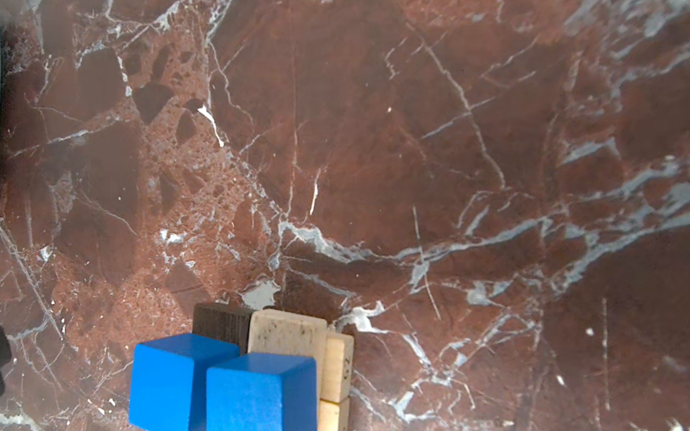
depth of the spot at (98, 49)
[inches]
Approx. 9.8 inches.

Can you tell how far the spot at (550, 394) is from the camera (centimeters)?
Approx. 15.4 centimeters.

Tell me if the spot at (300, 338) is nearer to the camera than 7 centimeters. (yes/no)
No.

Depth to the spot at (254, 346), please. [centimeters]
Approx. 15.9 centimeters.

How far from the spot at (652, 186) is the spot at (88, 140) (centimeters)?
Approx. 28.6 centimeters.

